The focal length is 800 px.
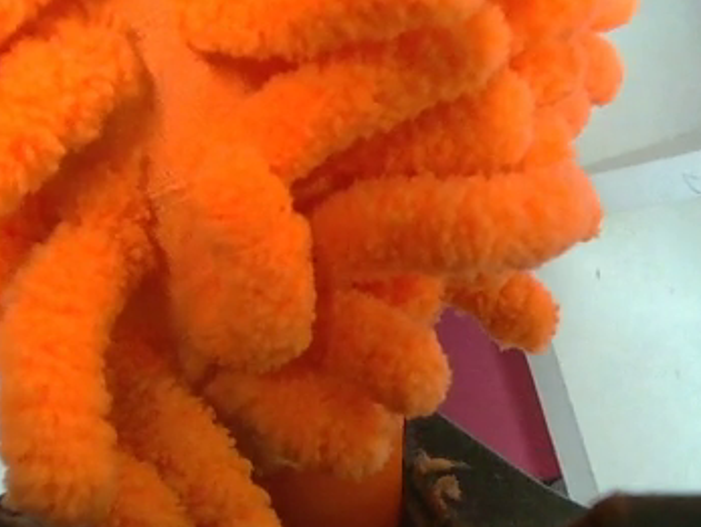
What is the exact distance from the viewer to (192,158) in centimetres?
6.6

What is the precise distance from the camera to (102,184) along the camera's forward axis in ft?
0.221

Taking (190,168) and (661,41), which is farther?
(661,41)

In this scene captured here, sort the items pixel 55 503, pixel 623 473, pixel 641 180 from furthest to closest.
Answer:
1. pixel 623 473
2. pixel 641 180
3. pixel 55 503

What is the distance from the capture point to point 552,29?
70mm

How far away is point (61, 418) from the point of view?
0.060m

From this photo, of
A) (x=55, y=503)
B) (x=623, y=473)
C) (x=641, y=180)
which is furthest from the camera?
(x=623, y=473)

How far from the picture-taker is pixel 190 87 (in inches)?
2.58

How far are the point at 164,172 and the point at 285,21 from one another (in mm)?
16

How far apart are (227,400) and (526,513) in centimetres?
2.9

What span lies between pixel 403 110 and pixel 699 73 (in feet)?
0.907

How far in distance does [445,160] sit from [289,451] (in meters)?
0.029

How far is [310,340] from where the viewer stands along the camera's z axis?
0.073 m

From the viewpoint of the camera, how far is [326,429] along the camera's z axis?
0.072 metres

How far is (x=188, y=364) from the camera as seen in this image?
0.234ft

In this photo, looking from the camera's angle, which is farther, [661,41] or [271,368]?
[661,41]

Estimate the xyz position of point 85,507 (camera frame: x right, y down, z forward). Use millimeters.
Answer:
(-20, 18, 59)

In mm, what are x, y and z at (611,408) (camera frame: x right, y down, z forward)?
(77, 43, 240)

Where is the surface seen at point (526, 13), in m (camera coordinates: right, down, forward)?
(0.015, -0.021, 0.069)

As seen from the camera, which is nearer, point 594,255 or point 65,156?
point 65,156

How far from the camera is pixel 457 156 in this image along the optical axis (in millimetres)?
69

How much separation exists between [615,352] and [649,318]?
2.2 cm

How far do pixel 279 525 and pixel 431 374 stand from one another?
20 millimetres
